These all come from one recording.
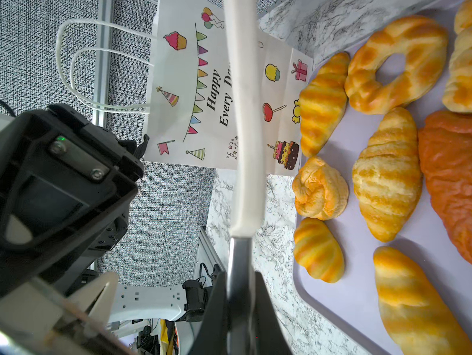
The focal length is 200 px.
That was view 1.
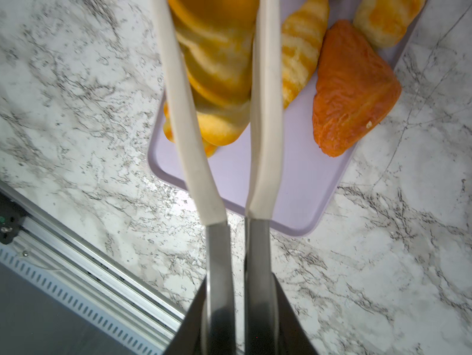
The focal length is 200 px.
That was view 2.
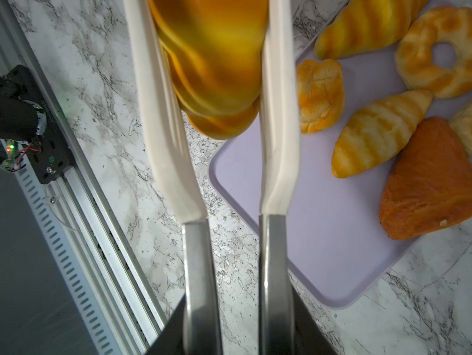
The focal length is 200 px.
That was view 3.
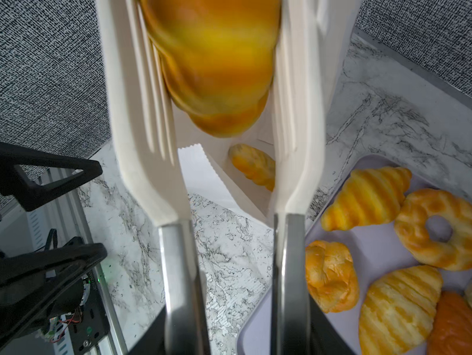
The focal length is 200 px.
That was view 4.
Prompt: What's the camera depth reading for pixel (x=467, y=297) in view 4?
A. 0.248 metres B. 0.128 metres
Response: A. 0.248 metres

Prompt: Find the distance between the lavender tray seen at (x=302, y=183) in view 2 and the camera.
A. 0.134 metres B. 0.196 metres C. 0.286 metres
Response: C. 0.286 metres

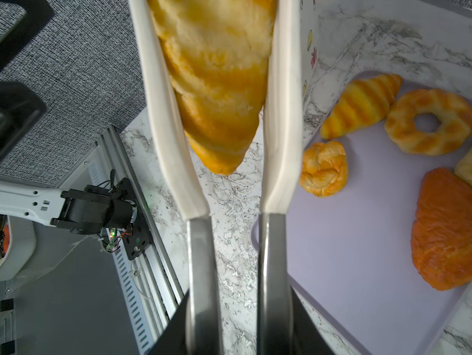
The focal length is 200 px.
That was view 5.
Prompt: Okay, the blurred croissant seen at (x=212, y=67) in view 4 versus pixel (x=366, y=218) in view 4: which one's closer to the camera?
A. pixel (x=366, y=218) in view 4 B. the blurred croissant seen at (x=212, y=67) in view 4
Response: B. the blurred croissant seen at (x=212, y=67) in view 4

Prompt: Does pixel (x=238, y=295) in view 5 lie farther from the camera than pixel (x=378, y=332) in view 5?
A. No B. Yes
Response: B. Yes

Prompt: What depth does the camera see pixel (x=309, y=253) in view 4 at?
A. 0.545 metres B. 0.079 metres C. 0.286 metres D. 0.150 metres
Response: C. 0.286 metres

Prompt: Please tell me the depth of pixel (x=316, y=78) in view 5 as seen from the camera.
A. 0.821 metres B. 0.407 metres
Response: B. 0.407 metres

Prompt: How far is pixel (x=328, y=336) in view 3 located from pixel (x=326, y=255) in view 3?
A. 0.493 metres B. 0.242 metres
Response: B. 0.242 metres

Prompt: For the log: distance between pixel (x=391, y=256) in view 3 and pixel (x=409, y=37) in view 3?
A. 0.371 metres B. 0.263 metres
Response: B. 0.263 metres

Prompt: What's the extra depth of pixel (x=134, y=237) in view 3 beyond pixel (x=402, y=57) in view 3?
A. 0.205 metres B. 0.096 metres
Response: B. 0.096 metres

